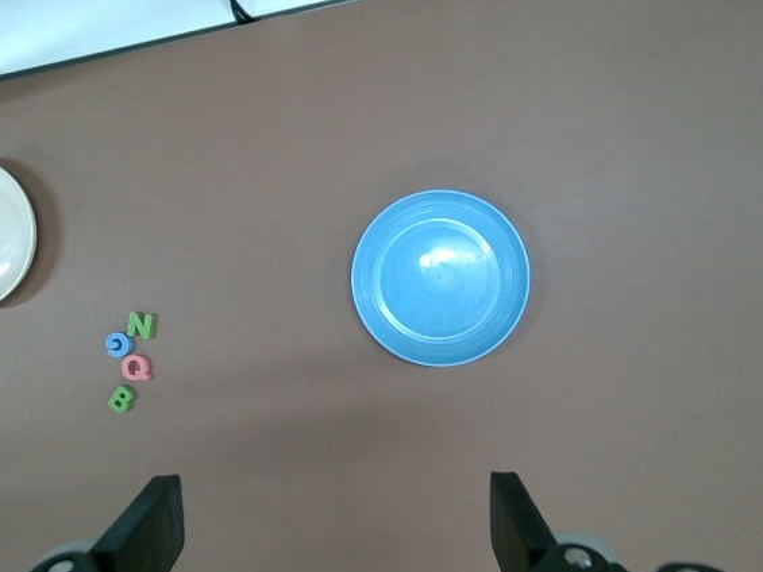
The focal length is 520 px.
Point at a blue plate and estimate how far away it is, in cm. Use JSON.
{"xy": [440, 263], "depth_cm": 59.8}
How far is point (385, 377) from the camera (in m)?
0.615
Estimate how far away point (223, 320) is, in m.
0.641
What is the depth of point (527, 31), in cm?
58.7
